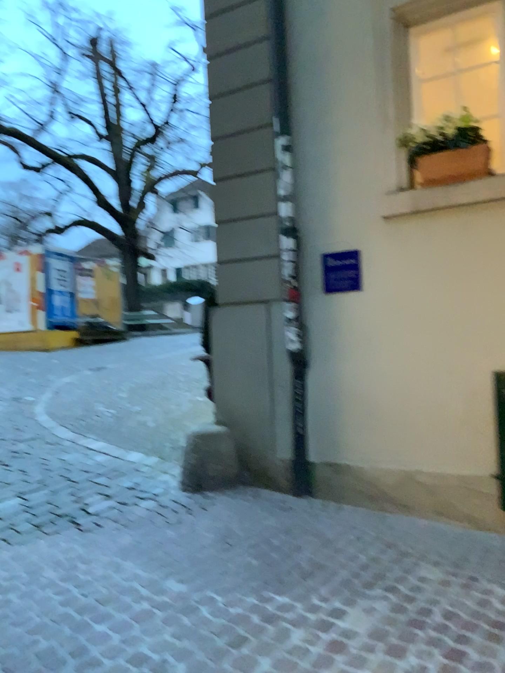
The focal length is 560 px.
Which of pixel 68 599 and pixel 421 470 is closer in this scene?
pixel 68 599

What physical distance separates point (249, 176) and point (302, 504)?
7.77 ft

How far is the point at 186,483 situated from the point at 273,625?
1772 millimetres

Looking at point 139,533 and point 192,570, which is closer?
point 192,570

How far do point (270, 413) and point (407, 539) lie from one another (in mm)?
1311

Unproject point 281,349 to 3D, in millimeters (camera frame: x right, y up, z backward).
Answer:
(216, -148, -4039)

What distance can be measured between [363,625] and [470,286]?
2.04 m

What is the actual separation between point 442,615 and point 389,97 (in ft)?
9.92

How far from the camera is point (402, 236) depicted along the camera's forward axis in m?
3.62

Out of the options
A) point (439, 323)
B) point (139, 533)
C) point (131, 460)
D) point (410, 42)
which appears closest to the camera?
point (139, 533)

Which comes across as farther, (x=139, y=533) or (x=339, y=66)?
(x=339, y=66)

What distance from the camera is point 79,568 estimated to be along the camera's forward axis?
2822 mm

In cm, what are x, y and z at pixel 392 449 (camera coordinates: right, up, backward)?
(92, -79, -369)

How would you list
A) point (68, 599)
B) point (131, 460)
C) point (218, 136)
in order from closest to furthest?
1. point (68, 599)
2. point (218, 136)
3. point (131, 460)

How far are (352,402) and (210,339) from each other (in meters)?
1.23

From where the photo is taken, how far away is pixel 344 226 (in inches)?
150

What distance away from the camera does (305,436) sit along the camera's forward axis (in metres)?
3.98

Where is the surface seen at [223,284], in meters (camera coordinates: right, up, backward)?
(-0.21, 0.35, -4.30)

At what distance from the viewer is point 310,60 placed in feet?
12.7

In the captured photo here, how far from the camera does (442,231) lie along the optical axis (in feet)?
11.5

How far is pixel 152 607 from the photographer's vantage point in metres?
2.47

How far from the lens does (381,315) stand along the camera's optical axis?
12.2 ft

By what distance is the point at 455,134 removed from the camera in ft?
11.4
